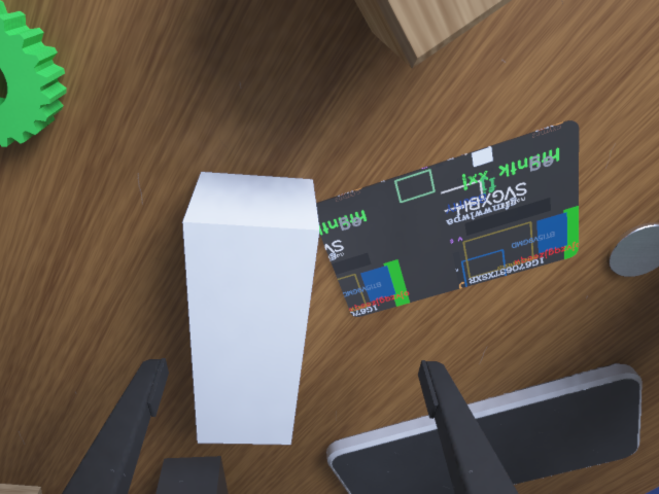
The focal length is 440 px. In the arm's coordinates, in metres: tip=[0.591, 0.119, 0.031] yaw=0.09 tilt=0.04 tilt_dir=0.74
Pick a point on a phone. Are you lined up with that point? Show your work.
Phone: pixel (514, 428)
Going straight down, the gripper lands at: (293, 364)
Error right in the picture ≈ 0.105 m
Error up in the picture ≈ -0.074 m
Picture right, in the arm's axes = (cos(yaw), sin(yaw)) = (cos(0.09), sin(0.09)) = (0.996, 0.090)
Picture up, in the arm's axes = (-sin(yaw), cos(yaw)) = (-0.090, 0.996)
Move = error right * picture right + error up * picture up = 0.105 * (0.996, 0.090) + (-0.074) * (-0.090, 0.996) = (0.111, -0.064) m
Target = tip + move = (0.591, 0.119) + (0.111, -0.064) = (0.702, 0.055) m
Distance to move = sqrt(0.111^2 + (-0.064)^2) = 0.128 m
Lined up (within 0.02 m)? 0.128 >= 0.02, so no
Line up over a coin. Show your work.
Coin: pixel (642, 249)
Going straight down, the gripper lands at: (293, 364)
Error right in the picture ≈ 0.127 m
Error up in the picture ≈ 0.024 m
Picture right, in the arm's axes = (cos(yaw), sin(yaw)) = (cos(0.09), sin(0.09)) = (0.996, 0.090)
Picture up, in the arm's axes = (-sin(yaw), cos(yaw)) = (-0.090, 0.996)
Move = error right * picture right + error up * picture up = 0.127 * (0.996, 0.090) + 0.024 * (-0.090, 0.996) = (0.124, 0.035) m
Target = tip + move = (0.591, 0.119) + (0.124, 0.035) = (0.715, 0.154) m
Distance to move = sqrt(0.124^2 + 0.035^2) = 0.129 m
Already lined up (within 0.02 m)? 0.129 >= 0.02, so no
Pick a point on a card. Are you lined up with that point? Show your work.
Card: pixel (456, 221)
Going straight down, the gripper lands at: (293, 364)
Error right in the picture ≈ 0.056 m
Error up in the picture ≈ 0.036 m
Picture right, in the arm's axes = (cos(yaw), sin(yaw)) = (cos(0.09), sin(0.09)) = (0.996, 0.090)
Picture up, in the arm's axes = (-sin(yaw), cos(yaw)) = (-0.090, 0.996)
Move = error right * picture right + error up * picture up = 0.056 * (0.996, 0.090) + 0.036 * (-0.090, 0.996) = (0.053, 0.041) m
Target = tip + move = (0.591, 0.119) + (0.053, 0.041) = (0.644, 0.160) m
Distance to move = sqrt(0.053^2 + 0.041^2) = 0.067 m
Lined up (within 0.02 m)? 0.067 >= 0.02, so no
